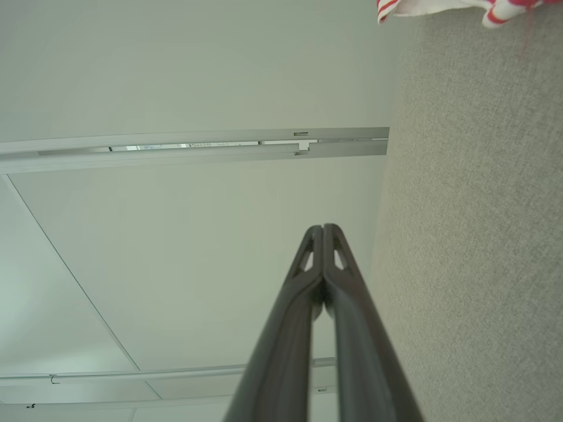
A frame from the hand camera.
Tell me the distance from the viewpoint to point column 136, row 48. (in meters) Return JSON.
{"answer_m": 0.591}
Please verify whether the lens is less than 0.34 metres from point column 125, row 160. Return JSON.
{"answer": false}
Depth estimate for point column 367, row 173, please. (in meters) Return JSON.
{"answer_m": 0.748}
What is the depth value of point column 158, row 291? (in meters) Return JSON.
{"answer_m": 0.958}
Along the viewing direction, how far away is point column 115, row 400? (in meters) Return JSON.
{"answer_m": 1.364}
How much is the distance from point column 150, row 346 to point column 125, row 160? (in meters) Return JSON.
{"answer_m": 0.754}
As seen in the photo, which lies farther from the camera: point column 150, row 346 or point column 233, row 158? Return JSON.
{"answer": "point column 150, row 346"}
